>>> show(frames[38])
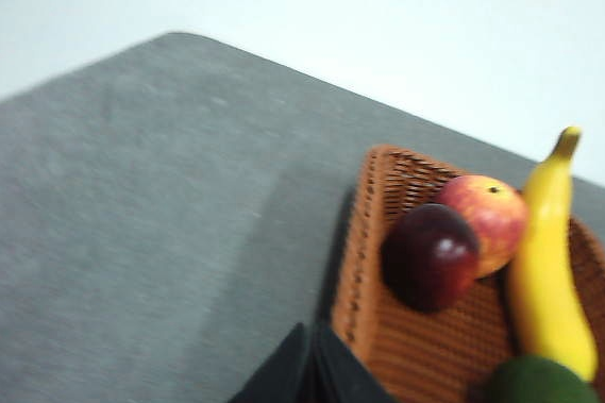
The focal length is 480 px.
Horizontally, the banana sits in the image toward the right.
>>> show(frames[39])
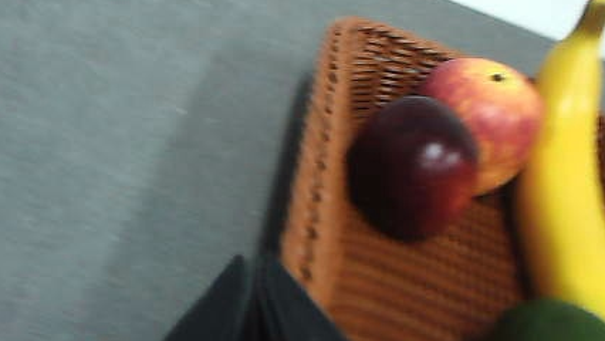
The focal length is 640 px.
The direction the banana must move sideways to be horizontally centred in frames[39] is left.
